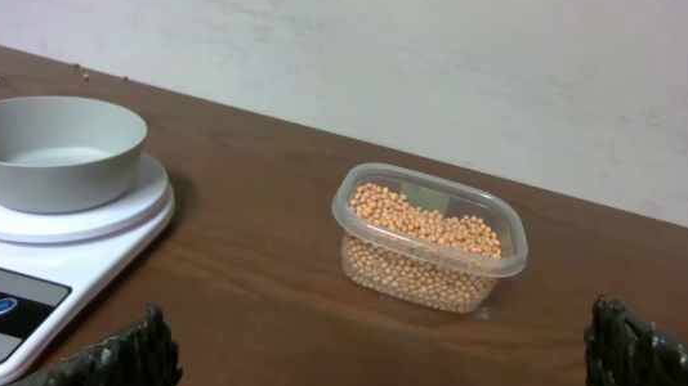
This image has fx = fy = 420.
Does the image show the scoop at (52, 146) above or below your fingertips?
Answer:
above
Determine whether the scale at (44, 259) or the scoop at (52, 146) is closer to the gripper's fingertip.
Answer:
scale
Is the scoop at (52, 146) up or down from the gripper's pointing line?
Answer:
down
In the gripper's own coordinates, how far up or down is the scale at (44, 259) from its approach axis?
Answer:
down 0.078 m
